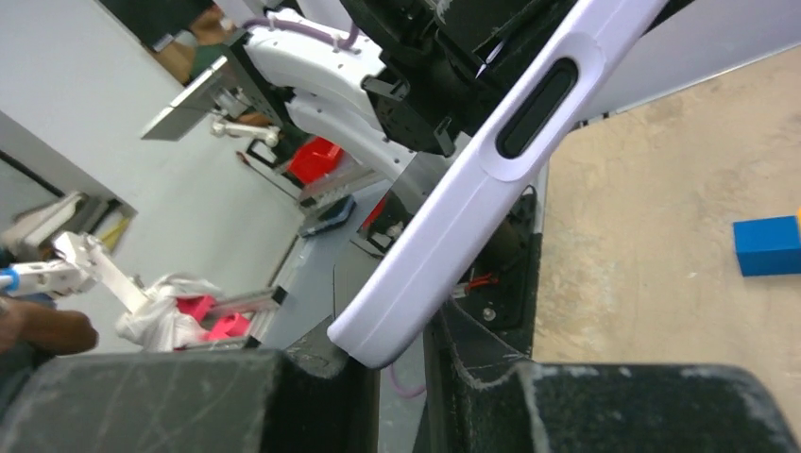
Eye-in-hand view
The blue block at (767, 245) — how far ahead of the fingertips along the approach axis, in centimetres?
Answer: 11.5 cm.
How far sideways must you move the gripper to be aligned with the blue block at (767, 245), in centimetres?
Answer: Right: 26.7 cm.
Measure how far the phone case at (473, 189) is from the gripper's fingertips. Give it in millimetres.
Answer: 90 mm.
